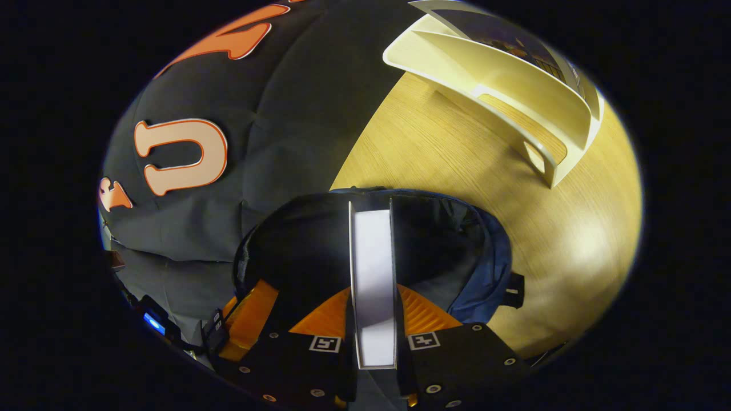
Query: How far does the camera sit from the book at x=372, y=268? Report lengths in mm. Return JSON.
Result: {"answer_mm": 134}
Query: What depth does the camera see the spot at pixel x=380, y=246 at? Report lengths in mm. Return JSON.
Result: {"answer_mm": 142}
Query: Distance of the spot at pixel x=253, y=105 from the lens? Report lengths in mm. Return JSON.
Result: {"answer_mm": 284}
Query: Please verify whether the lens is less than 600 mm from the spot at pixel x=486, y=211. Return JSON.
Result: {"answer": true}
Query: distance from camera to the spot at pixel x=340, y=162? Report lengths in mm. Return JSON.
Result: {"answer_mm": 613}
